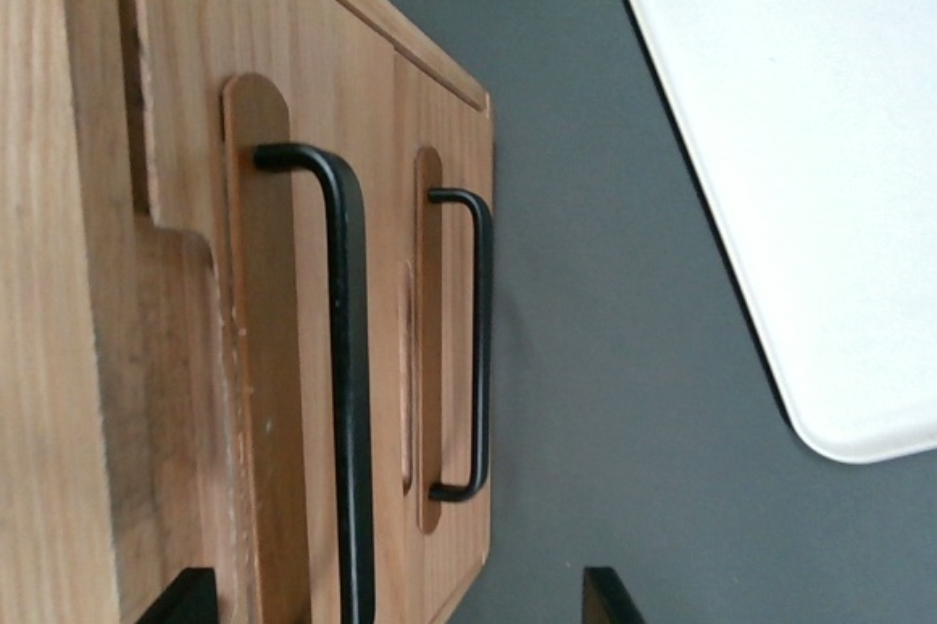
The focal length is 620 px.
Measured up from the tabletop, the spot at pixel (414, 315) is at 15 cm.
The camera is 44 cm above the tabletop.
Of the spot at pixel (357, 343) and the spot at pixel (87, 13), the spot at pixel (87, 13) is higher.
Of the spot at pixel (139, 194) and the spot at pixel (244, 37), the spot at pixel (139, 194) is higher.
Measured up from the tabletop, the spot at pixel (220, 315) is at 30 cm.
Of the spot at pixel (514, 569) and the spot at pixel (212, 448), the spot at pixel (212, 448) is higher.
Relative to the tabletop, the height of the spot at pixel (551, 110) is 0 cm.
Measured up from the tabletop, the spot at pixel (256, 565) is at 29 cm.
